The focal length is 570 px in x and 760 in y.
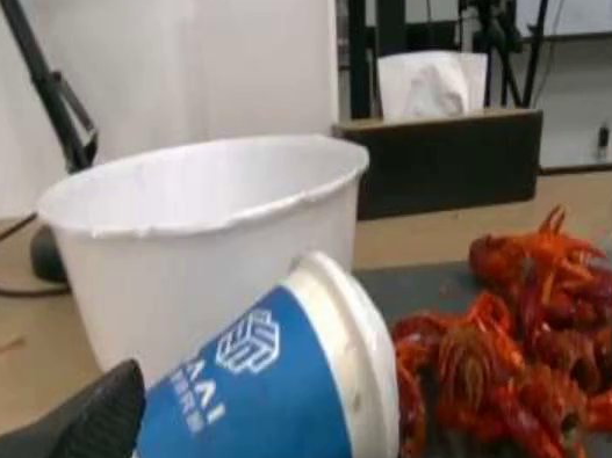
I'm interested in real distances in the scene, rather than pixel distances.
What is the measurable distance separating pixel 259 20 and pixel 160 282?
15.51 inches

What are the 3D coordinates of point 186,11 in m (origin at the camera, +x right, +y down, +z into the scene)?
(-0.141, -0.192, 0.697)

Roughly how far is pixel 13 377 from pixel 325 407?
0.921 feet

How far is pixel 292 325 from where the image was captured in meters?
0.240

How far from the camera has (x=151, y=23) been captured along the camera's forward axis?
0.702 meters

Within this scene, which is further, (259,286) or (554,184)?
(554,184)

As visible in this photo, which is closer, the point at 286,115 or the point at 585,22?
the point at 286,115

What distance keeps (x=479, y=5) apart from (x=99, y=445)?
2.016m

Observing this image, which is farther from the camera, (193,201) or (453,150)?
(453,150)

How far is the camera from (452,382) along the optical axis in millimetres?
310

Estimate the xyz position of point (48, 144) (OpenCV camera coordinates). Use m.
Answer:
(-0.329, -0.080, 0.744)

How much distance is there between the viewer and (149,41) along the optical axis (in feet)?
2.316

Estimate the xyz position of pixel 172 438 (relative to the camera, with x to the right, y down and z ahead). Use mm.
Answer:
(-53, 63, 223)

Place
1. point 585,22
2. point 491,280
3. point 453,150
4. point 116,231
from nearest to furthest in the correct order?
point 116,231 < point 491,280 < point 453,150 < point 585,22

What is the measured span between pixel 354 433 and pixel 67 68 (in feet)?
2.001

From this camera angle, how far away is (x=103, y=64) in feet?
2.343

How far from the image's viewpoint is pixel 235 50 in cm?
67.0

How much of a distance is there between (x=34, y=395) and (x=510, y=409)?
1.008 ft

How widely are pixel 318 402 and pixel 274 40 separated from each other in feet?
1.588

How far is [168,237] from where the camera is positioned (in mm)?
308

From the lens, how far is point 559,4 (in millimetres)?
2359

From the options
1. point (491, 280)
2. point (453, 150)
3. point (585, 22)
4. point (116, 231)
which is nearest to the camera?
point (116, 231)

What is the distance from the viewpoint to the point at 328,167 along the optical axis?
459 millimetres
